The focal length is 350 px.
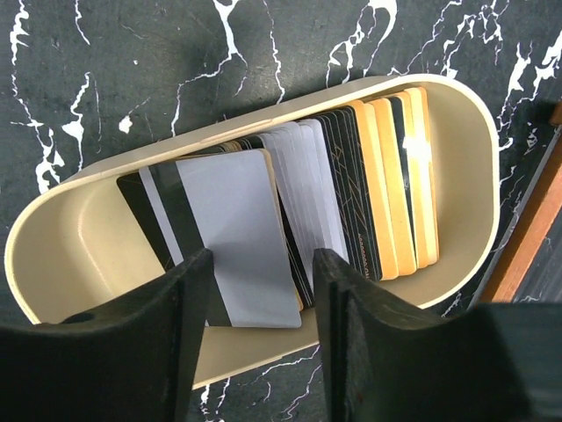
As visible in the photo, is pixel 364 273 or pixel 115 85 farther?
pixel 364 273

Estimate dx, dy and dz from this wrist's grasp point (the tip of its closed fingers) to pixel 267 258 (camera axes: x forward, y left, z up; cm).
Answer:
(-0.9, -0.2, -0.1)

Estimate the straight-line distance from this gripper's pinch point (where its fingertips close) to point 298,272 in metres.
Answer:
0.018

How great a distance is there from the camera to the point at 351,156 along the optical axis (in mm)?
142

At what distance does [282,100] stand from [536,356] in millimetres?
142

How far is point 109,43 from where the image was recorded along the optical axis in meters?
0.136

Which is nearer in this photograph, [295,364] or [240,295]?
[240,295]

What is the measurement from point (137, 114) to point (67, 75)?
0.030m

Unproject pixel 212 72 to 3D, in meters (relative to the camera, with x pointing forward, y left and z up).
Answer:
(0.146, 0.029, 0.060)

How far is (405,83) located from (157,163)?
3.75 inches

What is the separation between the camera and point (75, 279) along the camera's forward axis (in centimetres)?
15.1

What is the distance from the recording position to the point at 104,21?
0.133m

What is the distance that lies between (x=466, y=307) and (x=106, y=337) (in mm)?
227

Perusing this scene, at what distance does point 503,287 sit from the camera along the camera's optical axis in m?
0.184

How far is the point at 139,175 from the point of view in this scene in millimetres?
128

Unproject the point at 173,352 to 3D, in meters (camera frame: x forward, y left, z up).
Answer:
(0.085, 0.027, -0.034)

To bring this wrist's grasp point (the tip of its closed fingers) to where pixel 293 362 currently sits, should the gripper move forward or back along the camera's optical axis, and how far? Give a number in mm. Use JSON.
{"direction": "forward", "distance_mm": 65}

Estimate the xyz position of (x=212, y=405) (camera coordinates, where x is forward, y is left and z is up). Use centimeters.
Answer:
(21.6, 4.3, -12.1)

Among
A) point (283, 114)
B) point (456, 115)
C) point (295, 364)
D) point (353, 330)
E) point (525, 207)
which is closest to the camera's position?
point (353, 330)

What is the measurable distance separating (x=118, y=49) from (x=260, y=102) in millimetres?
61

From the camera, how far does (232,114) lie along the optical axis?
0.505 ft

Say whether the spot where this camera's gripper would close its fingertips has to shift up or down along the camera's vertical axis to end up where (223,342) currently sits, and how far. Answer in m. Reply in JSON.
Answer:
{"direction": "down", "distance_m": 0.043}

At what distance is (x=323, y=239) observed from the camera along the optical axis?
0.148 meters

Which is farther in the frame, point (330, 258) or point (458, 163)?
point (458, 163)

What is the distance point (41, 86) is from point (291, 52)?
10.3 cm

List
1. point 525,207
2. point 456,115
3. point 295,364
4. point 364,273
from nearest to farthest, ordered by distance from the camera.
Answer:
point 456,115 < point 364,273 < point 525,207 < point 295,364

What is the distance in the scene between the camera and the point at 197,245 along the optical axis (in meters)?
0.140
